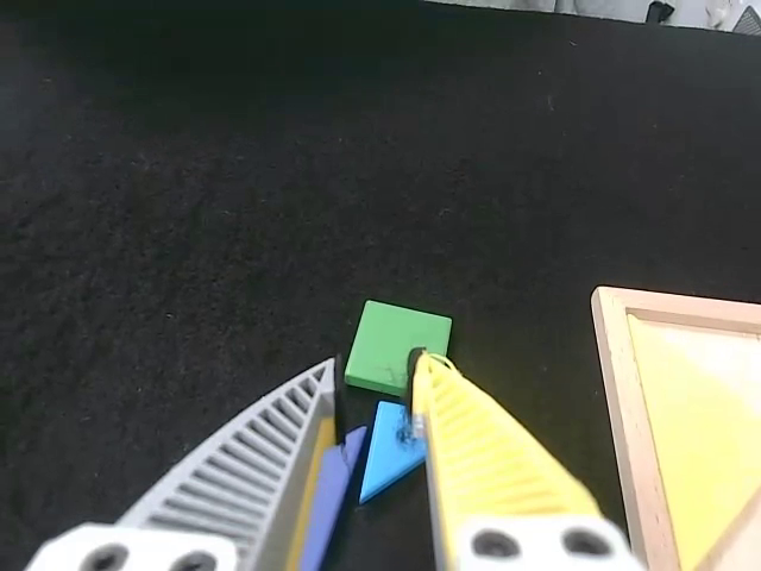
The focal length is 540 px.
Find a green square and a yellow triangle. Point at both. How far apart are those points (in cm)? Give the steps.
Green square: at (389, 330), depth ≈ 20.5 cm
Yellow triangle: at (698, 374), depth ≈ 20.9 cm
Difference across the image ≈ 12.1 cm
Depth difference = 20.9 - 20.5 = 0.4 cm
Total distance = sqrt(difference across the image^2 + depth difference^2) = sqrt(12.1^2 + 0.4^2) = 12.1 cm
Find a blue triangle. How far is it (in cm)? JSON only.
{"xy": [395, 455], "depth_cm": 17.7}
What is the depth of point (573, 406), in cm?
20.1
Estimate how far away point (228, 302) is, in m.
0.219
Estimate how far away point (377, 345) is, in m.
0.201
